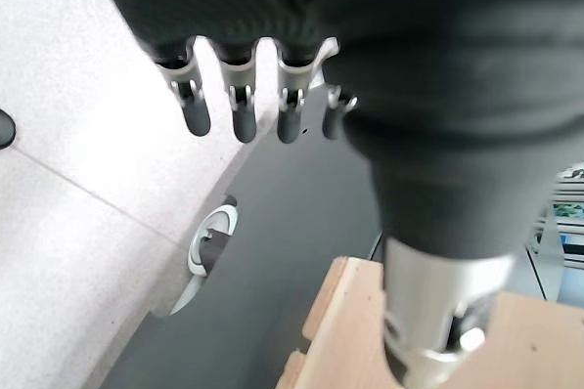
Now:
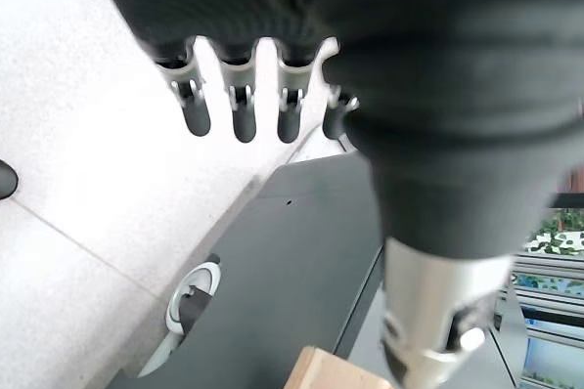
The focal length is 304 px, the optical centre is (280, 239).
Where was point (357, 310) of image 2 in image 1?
hidden
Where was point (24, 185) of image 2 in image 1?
[23, 131]
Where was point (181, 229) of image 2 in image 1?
[192, 172]
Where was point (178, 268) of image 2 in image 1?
[194, 214]
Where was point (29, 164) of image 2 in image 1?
[25, 108]
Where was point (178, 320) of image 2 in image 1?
[200, 262]
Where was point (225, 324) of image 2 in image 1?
[246, 258]
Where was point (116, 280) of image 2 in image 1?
[134, 228]
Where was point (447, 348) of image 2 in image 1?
on the gripper
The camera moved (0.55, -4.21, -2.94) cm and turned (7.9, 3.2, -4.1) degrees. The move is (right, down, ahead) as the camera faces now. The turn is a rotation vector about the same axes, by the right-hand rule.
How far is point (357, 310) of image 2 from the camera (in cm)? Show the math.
Match in image 1: hidden, so can't triangulate
Depth ≈ 32.4 cm
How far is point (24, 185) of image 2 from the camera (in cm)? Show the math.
Match in image 1: (23, 131)
Lens distortion: small
With the camera's turn undone = (23, 131) rotated by (-7.9, -3.2, 4.1) degrees = (12, 154)
Disparity in y = 154 - 185 = -31 px
Pixels from centre = 154 - 239 = -85 px
Depth = (focal length * move down - pixels from centre * move ahead) / disparity = (304 * (-4.21) - (-85) * (-2.94)) / (-31) = (-1279.84 - 249.9) / (-31) = -1529.74 / (-31) = 49.3 cm
